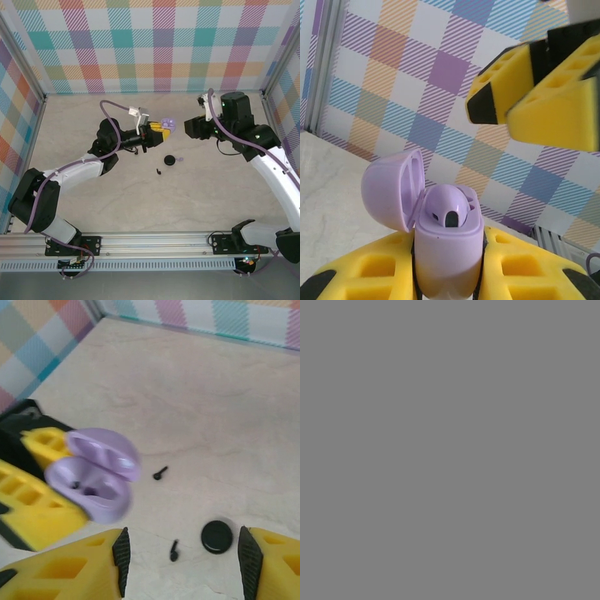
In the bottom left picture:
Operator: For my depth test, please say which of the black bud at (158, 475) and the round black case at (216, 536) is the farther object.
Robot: The black bud
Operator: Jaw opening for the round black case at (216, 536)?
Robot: 0.047 m
